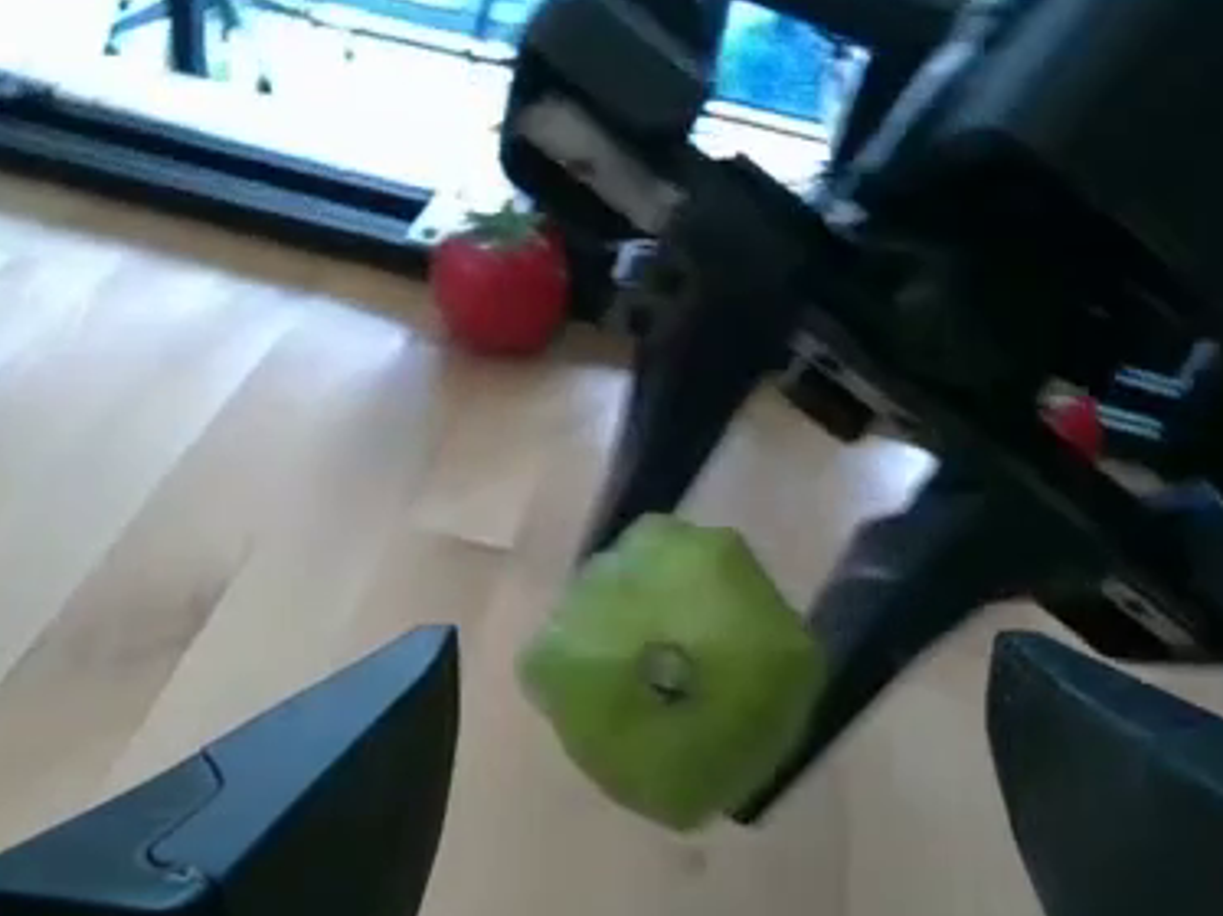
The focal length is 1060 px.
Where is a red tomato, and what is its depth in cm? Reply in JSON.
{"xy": [498, 263], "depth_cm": 50.8}
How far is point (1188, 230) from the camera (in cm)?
14.1
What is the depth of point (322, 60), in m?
2.85
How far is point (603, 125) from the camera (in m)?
0.18
